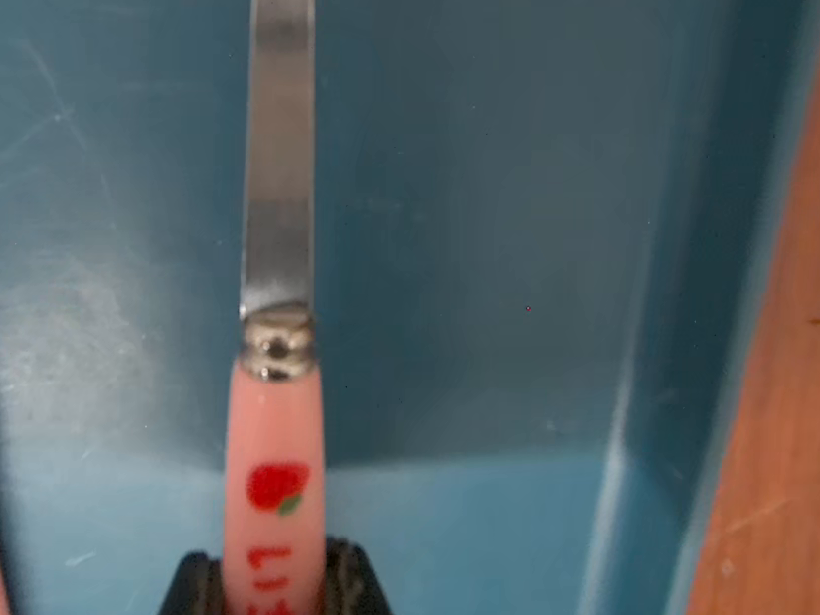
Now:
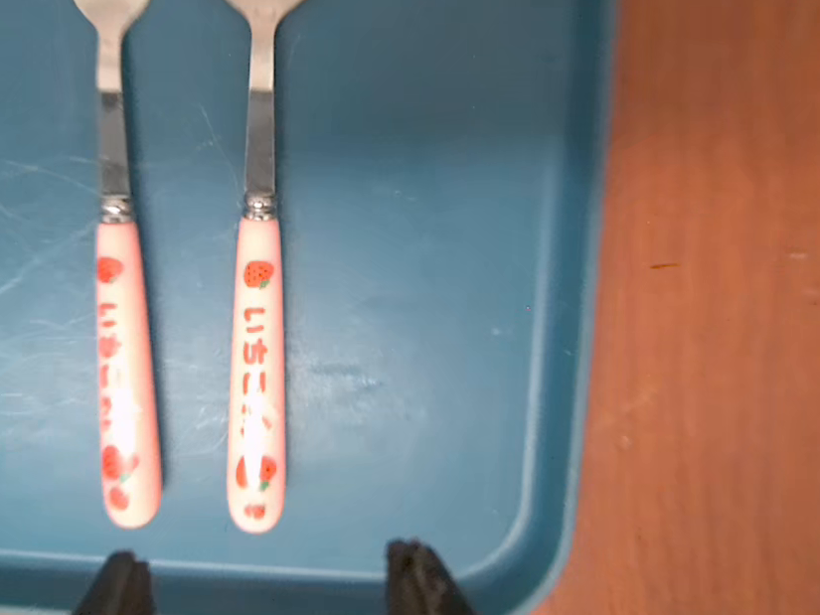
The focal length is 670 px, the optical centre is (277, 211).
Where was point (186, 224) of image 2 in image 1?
[21, 260]
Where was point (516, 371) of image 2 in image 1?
[576, 480]
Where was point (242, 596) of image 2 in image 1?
out of view
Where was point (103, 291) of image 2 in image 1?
out of view
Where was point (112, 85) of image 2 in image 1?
out of view
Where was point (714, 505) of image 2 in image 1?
out of view
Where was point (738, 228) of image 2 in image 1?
out of view
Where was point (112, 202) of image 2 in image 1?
out of view
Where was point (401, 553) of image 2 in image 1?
on the gripper
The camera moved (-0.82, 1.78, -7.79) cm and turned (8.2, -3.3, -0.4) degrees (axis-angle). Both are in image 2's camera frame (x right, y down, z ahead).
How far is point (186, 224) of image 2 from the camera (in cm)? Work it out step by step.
Same point in image 1: (21, 260)
Lens distortion: small
Without the rotation = (21, 260) rotated by (-8.2, 3.3, 0.4) degrees = (59, 354)
Disparity in y = 354 - 224 = 130 px
Pixels from centre = 354 - 211 = 143 px
Depth = (focal length * move down - pixels from centre * move ahead) / disparity = (670 * 1.78 - 143 * (-7.79)) / 130 = (1192.6 - (-1113.97)) / 130 = 2306.57 / 130 = 17.7 cm
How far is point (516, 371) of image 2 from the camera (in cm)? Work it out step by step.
Same point in image 1: (576, 480)
Lens distortion: small, but non-square pixels can throw off triangulation
Depth ≈ 18.0 cm
